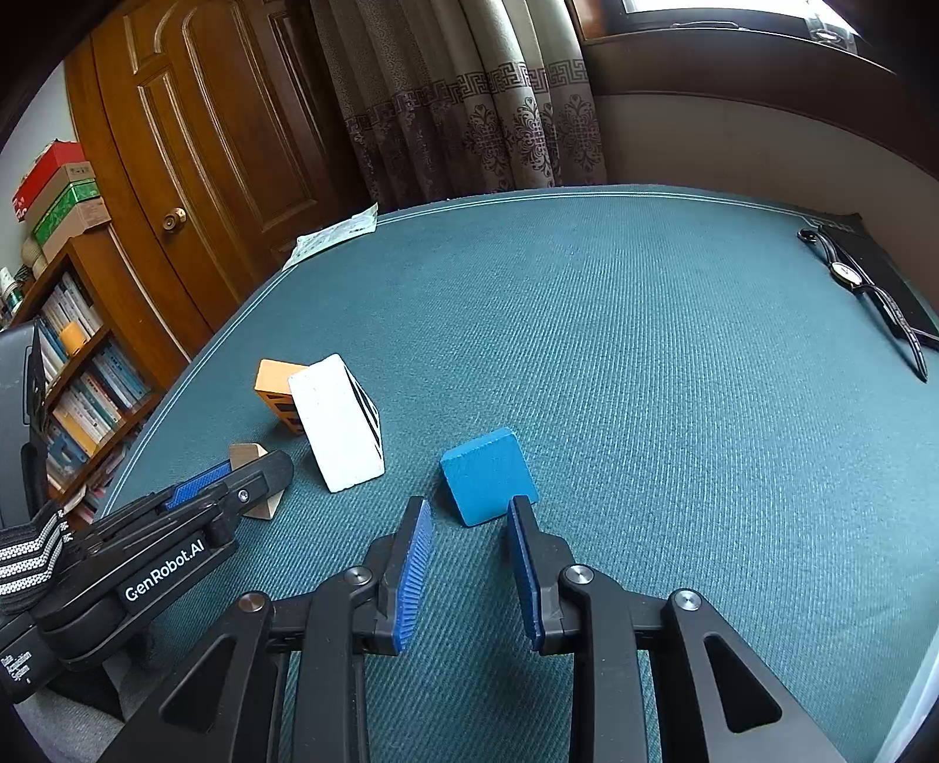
1. If this photo were rotated a full 360 degrees, would the blue block near (487,470) end up to the right or left of the wooden block near (242,454)?
Right
2. Split the photo with one vertical cut so the wooden block near (242,454) and the blue block near (487,470) land in different parts: is the wooden block near (242,454) in the right or left part?
Left
